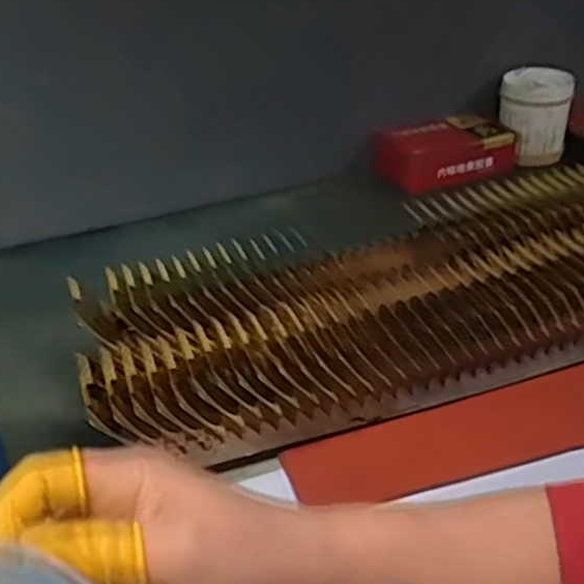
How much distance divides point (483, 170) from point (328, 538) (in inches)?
30.74

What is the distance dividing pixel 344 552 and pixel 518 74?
86.8cm

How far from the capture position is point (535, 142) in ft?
3.273

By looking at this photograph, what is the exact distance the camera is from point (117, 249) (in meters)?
0.915

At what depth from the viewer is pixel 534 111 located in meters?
0.968

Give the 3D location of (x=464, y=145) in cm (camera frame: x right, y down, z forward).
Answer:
(22.7, -18.9, 96.0)

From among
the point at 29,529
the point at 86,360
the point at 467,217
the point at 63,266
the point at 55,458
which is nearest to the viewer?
the point at 29,529

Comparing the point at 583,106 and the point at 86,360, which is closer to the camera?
the point at 86,360

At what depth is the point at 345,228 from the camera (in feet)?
3.103

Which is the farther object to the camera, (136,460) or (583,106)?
(583,106)

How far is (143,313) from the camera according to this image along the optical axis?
1.867ft

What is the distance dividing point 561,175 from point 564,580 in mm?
517

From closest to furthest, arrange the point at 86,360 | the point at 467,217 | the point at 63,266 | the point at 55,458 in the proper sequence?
the point at 55,458 → the point at 86,360 → the point at 467,217 → the point at 63,266

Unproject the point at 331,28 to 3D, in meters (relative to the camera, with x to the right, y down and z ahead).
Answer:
(0.058, -0.366, 1.054)

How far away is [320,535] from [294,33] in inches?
37.07

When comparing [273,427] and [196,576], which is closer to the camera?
[196,576]

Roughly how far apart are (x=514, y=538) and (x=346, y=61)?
91.1cm

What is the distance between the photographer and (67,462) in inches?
10.12

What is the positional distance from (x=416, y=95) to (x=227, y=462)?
0.699m

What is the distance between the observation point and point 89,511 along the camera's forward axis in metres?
0.254

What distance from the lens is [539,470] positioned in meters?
0.529

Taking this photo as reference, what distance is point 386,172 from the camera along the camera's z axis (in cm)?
100.1

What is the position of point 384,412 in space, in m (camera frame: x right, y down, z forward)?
(0.075, 0.097, 0.570)
